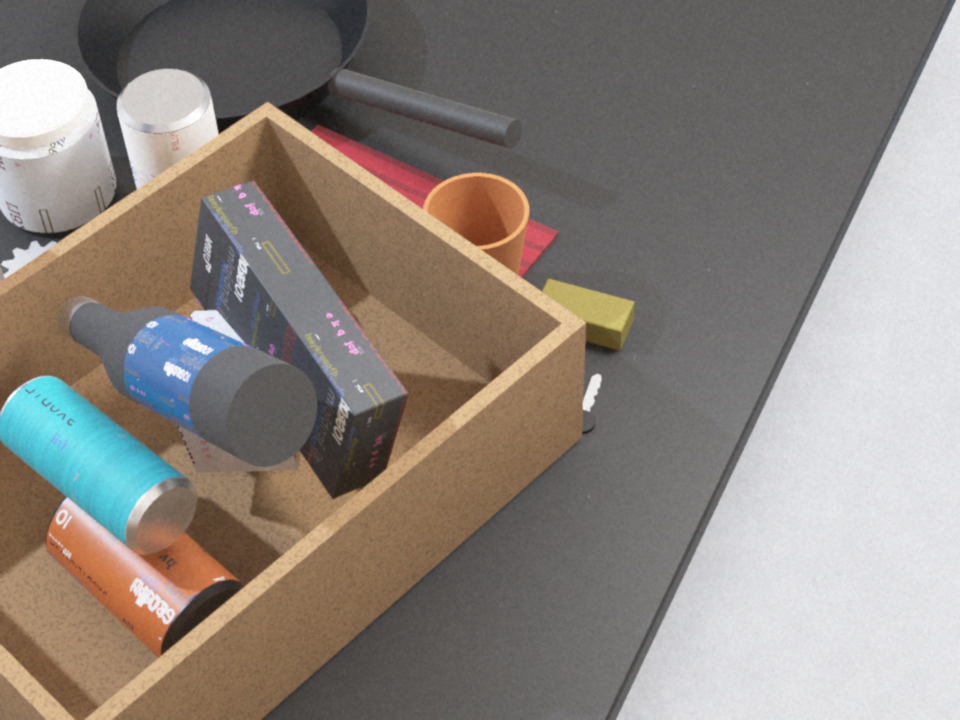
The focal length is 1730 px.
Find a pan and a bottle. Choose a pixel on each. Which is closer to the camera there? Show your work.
Pan: at (261, 58), depth ≈ 142.8 cm
Bottle: at (199, 378), depth ≈ 97.3 cm
Comparison: 97.3 < 142.8
Answer: bottle
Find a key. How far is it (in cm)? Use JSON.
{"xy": [589, 404], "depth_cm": 119.4}
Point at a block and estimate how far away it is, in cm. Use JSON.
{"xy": [596, 311], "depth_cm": 122.2}
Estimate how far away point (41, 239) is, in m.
1.310
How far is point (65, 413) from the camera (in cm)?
104.8
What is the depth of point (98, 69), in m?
1.389
